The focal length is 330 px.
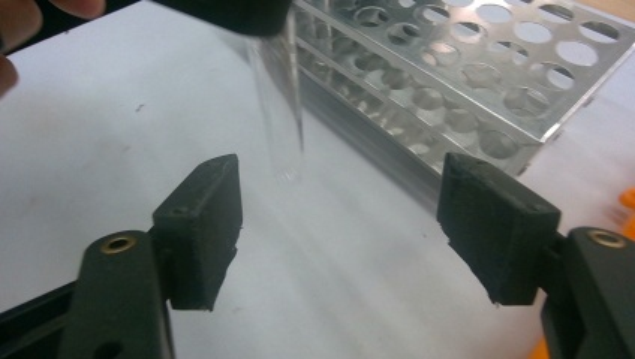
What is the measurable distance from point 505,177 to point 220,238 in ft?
0.248

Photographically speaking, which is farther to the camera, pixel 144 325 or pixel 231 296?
pixel 231 296

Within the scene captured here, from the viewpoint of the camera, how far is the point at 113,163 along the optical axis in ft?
0.755

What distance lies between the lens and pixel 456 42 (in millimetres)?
166

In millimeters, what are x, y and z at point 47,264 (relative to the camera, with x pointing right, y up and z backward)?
(-161, -51, -193)

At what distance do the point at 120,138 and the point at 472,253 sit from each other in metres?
0.250

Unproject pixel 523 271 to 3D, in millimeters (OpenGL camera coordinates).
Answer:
(46, -21, -73)

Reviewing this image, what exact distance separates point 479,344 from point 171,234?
159 mm

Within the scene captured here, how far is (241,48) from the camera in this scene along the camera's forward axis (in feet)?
0.957

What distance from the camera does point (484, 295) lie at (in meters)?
0.171

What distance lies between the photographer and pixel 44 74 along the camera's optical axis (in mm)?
287

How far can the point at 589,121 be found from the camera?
8.95 inches

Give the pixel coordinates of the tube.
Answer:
(277, 96)

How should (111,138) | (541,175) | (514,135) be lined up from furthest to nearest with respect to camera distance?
(111,138)
(541,175)
(514,135)

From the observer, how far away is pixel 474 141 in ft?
0.557

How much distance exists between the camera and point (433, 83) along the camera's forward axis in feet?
0.521

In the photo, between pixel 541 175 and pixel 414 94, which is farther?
pixel 541 175

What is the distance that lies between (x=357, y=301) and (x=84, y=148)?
0.222 m
